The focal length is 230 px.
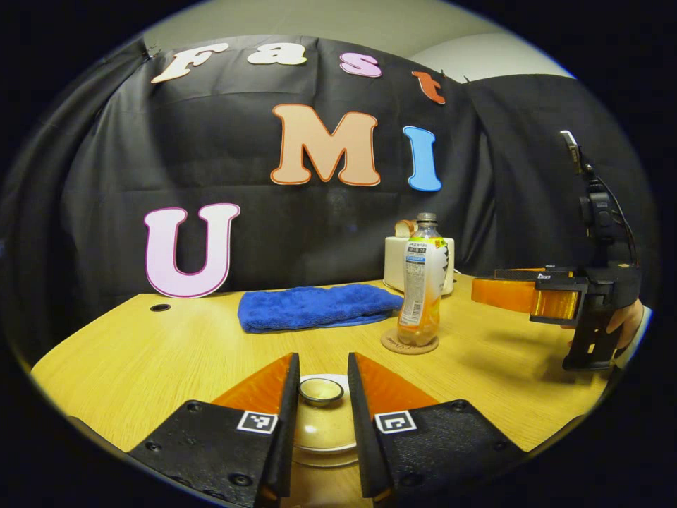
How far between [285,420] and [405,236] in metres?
0.653

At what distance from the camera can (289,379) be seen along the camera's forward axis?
0.106 m

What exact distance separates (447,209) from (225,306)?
926 mm

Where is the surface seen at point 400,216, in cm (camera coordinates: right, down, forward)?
(23.7, -16.1, 81.9)

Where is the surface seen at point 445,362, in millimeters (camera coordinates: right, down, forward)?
(146, 162, 245)

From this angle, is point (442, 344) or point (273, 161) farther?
point (273, 161)

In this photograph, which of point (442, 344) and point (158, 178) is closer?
point (442, 344)

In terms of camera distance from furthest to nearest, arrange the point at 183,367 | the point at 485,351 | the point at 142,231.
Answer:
1. the point at 142,231
2. the point at 485,351
3. the point at 183,367

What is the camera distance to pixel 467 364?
0.231 metres

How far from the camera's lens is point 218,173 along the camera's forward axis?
579 mm

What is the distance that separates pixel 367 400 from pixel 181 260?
0.696 metres

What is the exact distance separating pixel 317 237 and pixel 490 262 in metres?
0.988

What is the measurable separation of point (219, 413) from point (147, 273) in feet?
2.258

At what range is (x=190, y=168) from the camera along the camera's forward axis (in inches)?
21.46

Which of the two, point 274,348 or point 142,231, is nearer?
point 274,348

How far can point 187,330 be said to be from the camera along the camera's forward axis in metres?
0.320

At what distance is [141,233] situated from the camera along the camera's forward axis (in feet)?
1.639

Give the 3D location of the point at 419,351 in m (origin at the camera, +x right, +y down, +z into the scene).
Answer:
(0.116, 0.154, 0.276)

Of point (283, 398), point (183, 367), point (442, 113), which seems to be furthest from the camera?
point (442, 113)

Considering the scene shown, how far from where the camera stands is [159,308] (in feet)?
1.327

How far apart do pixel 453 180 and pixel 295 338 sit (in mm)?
977

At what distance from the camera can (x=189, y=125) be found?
0.505 meters

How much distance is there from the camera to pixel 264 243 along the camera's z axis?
659 mm
